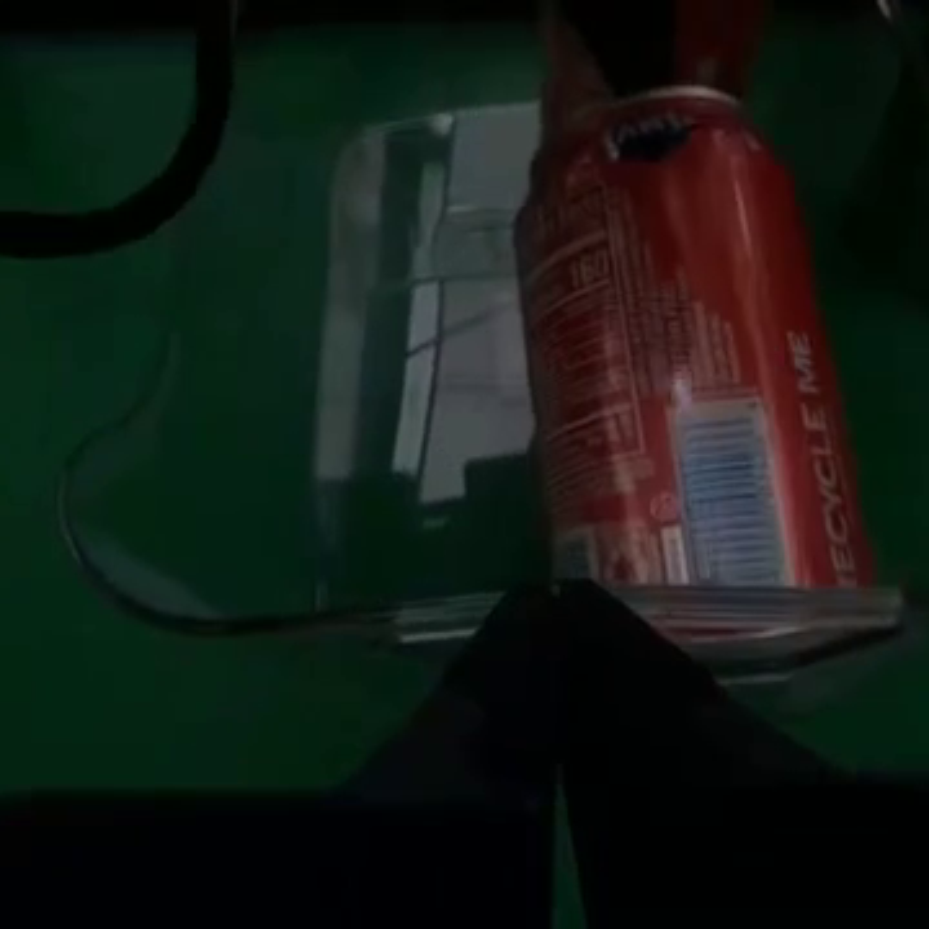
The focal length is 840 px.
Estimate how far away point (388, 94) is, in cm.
33.7
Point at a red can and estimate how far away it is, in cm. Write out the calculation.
Position in the image: (692, 452)
Edges: (530, 369), (822, 329)
Apparent size = √((822 - 530)² + (369 - 329)²) = 295 px
Physical size ≈ 5.3 cm
Distance from the camera = focal length · physical size / apparent size = 840 · 5.3 / 295 = 15.1 cm
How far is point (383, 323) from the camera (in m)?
0.278
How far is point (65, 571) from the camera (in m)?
0.245
